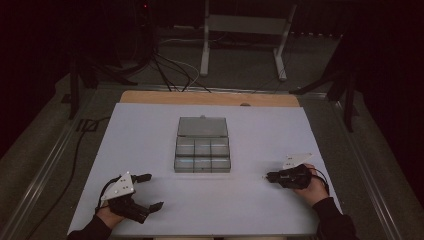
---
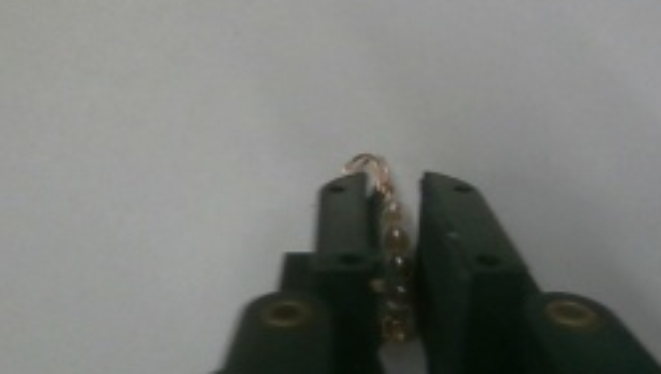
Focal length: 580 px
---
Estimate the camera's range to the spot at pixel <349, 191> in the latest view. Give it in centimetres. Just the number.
9.6

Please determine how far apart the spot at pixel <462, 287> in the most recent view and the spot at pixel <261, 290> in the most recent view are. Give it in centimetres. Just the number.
5.1

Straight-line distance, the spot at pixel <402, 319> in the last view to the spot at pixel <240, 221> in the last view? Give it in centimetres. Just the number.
4.4

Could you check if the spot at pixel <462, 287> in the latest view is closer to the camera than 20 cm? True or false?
True.

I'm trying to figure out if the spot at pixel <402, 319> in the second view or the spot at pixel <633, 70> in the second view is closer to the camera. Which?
spot at pixel <402, 319> in the second view

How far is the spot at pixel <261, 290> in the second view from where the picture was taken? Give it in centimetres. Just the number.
11.4

